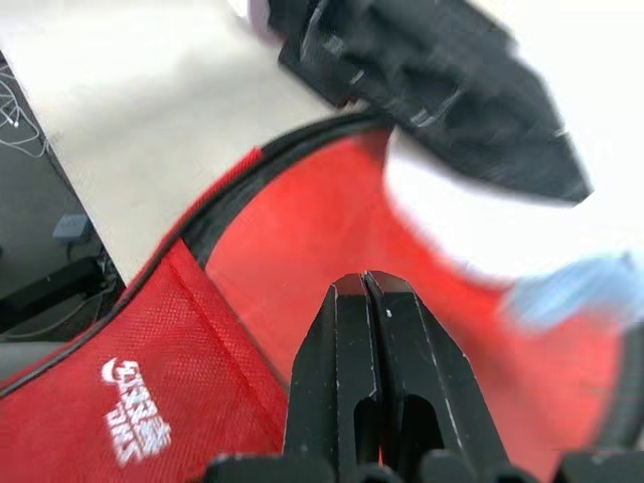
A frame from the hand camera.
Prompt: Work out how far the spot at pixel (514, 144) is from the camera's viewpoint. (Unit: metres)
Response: 0.109 m.

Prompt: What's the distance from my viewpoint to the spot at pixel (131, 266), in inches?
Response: The spot at pixel (131, 266) sits about 6.6 in away.

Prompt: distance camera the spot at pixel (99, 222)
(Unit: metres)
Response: Roughly 0.180 m from the viewpoint.

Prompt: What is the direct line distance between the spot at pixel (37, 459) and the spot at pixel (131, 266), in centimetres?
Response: Just about 7.5 cm.

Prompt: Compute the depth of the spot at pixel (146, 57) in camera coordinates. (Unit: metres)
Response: I'd say 0.231 m.

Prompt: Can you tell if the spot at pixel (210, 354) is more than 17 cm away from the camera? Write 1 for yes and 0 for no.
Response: 0

